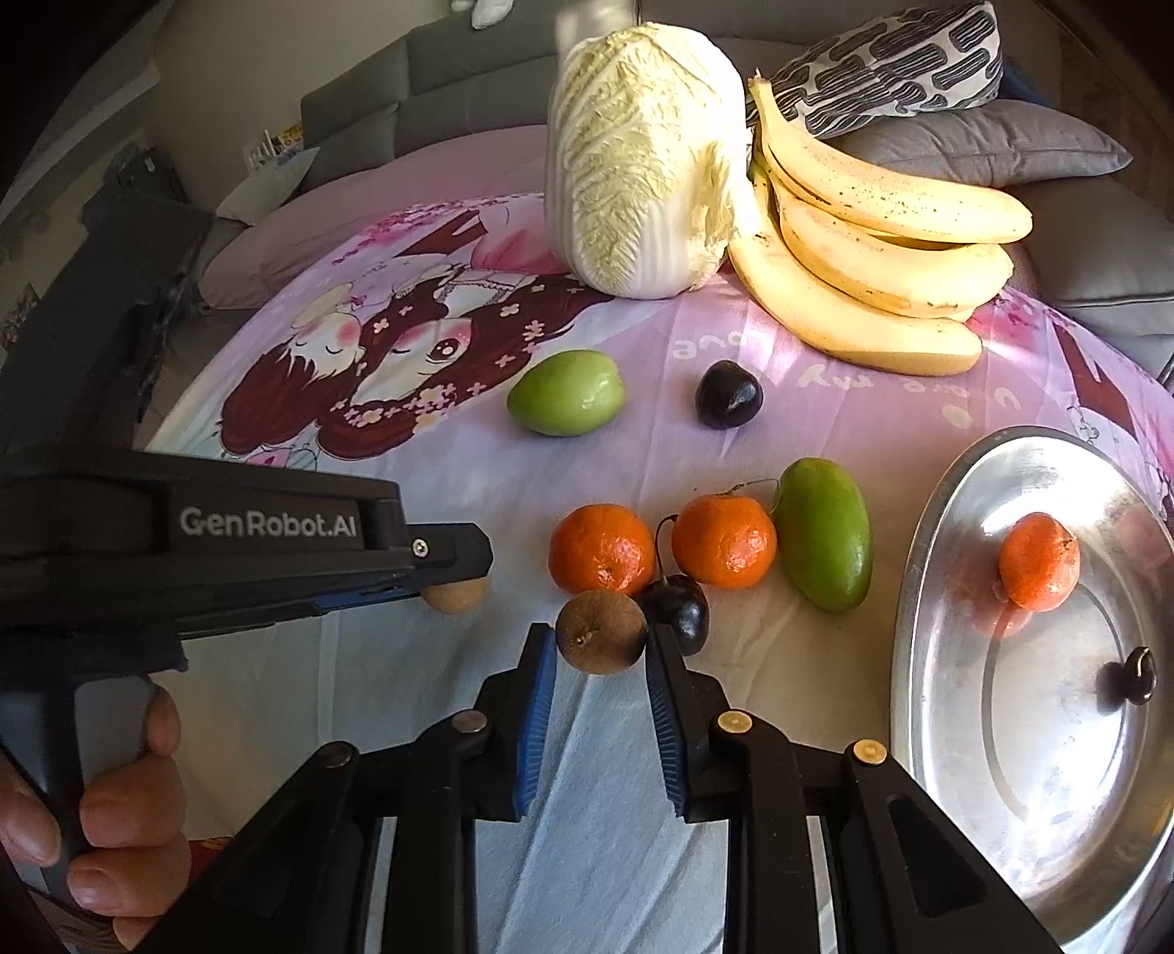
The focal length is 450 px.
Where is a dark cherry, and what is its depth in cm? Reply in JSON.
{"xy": [727, 392], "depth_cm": 18.3}
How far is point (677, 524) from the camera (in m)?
0.154
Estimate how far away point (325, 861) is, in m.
0.041
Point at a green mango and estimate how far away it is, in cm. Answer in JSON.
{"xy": [821, 514], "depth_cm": 13.8}
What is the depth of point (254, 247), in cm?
86.2
